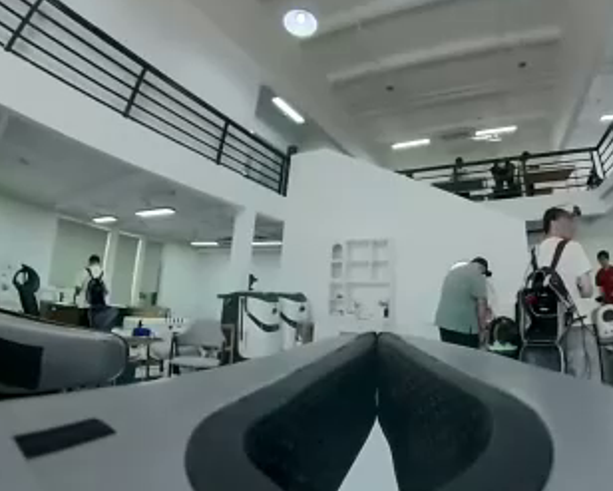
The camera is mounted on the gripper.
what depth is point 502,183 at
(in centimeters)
455 cm
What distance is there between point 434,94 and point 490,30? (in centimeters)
201 cm
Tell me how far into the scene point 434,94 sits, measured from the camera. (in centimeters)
584 cm
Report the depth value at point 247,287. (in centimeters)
441 cm
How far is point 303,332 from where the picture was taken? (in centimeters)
400 cm
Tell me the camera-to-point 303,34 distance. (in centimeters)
371 cm
